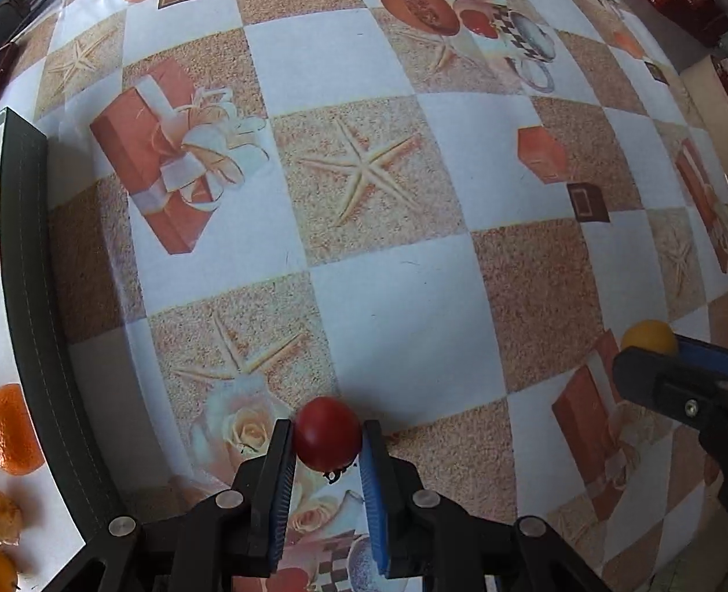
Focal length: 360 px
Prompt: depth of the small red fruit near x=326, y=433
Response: Around 9.9 centimetres.

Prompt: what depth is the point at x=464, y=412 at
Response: Around 12.4 centimetres.

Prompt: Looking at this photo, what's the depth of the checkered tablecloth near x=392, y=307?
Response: Around 12.3 centimetres.

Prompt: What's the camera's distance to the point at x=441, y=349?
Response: Around 12.4 centimetres.

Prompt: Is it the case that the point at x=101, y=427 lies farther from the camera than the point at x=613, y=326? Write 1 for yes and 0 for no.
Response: 0

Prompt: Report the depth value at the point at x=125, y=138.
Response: Around 11.5 centimetres.

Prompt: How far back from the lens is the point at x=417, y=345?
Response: Around 12.3 centimetres.

